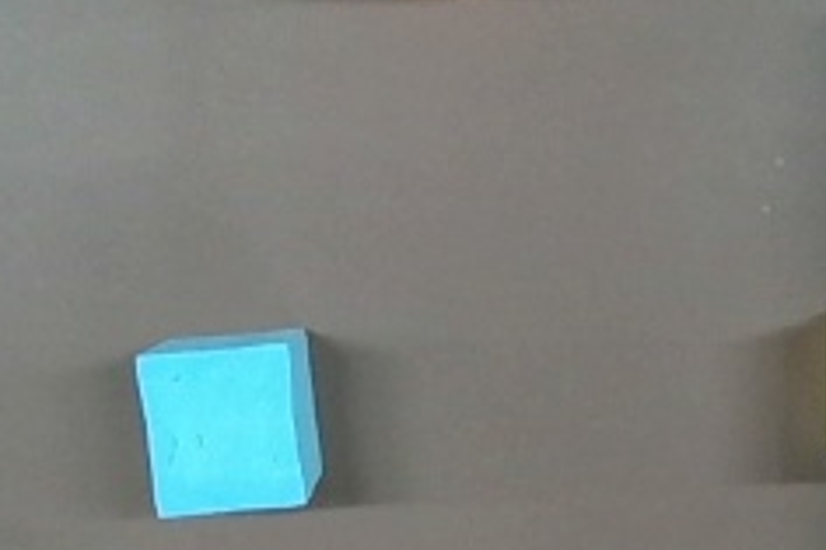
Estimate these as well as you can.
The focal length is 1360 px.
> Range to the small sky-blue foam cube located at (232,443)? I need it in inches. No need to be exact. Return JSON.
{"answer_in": 20}
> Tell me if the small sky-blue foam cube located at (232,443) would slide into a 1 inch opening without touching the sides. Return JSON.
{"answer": false}
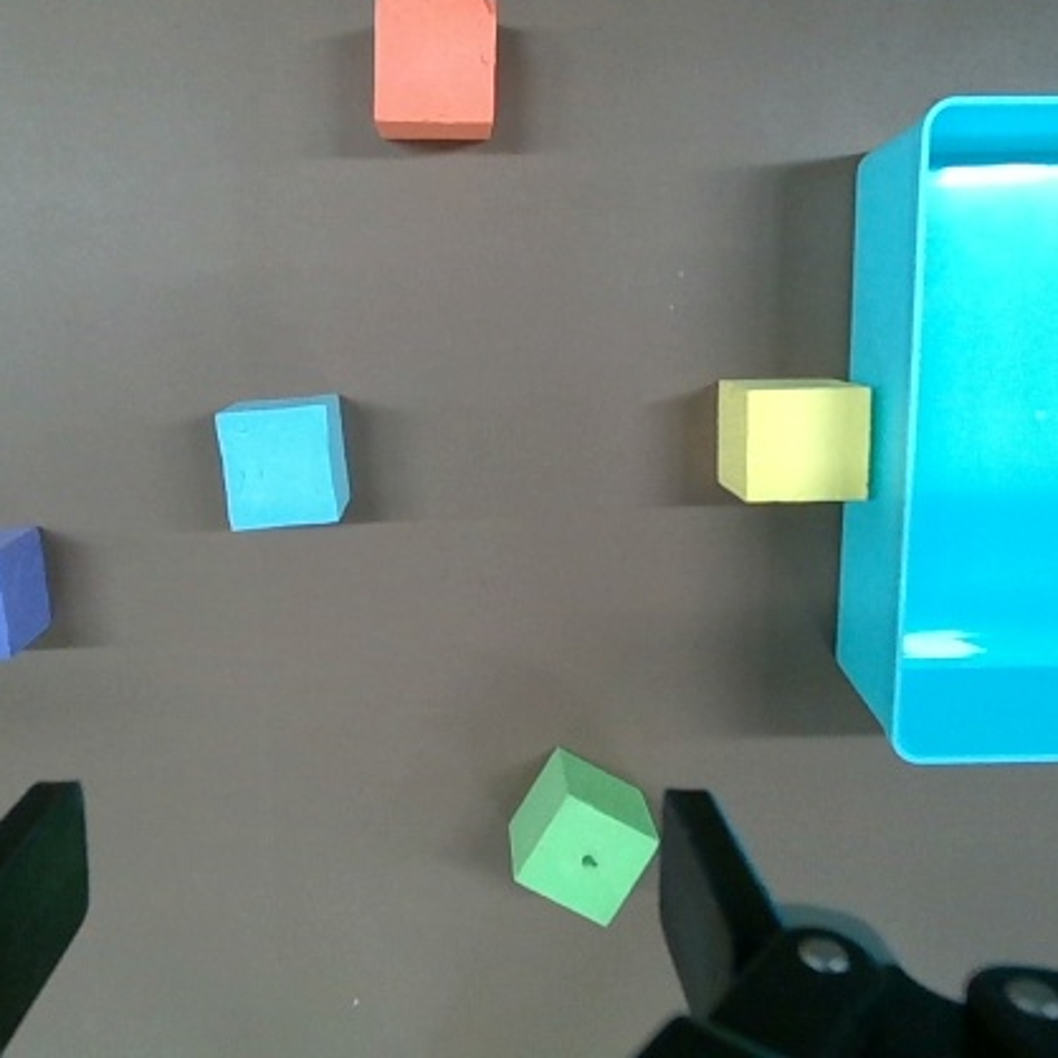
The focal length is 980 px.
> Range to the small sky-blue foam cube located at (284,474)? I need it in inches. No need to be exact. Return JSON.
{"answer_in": 20}
